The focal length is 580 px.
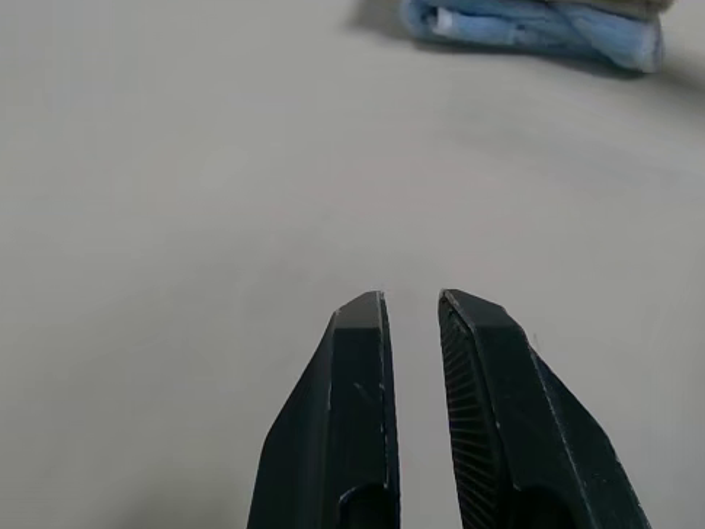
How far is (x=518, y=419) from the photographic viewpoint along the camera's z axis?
0.065 m

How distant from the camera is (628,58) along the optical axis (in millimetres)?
335

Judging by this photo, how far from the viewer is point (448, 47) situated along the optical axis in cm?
35.6

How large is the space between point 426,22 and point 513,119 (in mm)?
111

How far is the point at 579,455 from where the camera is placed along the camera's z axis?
63mm

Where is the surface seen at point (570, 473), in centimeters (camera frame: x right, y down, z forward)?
(2.3, 2.2, 6.1)

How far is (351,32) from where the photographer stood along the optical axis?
363mm

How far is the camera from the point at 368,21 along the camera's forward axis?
38.0 centimetres

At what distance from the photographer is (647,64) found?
1.118ft

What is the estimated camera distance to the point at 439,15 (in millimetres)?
347

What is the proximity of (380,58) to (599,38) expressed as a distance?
129mm

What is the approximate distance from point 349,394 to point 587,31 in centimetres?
33.6

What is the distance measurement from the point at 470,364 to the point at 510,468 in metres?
0.016

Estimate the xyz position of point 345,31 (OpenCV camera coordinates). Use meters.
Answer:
(-0.005, -0.149, 0.364)

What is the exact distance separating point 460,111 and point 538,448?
0.248 m

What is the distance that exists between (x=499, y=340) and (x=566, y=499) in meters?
0.022

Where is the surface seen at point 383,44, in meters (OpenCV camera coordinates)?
(0.019, -0.135, 0.351)

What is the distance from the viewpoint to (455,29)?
348 mm
